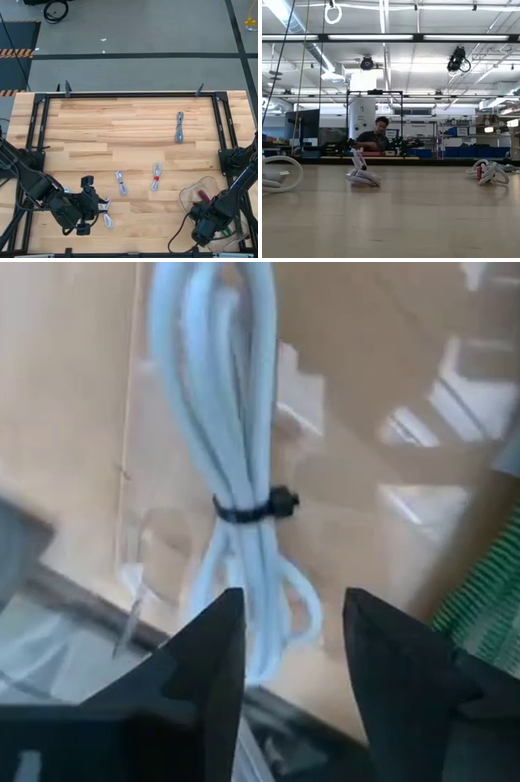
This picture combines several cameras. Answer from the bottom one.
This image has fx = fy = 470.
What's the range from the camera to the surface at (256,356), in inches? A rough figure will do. 4 in
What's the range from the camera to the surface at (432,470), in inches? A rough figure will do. 5 in
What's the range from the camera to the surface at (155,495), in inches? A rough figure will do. 5 in
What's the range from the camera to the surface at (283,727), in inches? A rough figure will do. 8 in
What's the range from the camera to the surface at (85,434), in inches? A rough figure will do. 5 in
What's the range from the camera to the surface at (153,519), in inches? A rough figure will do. 6 in
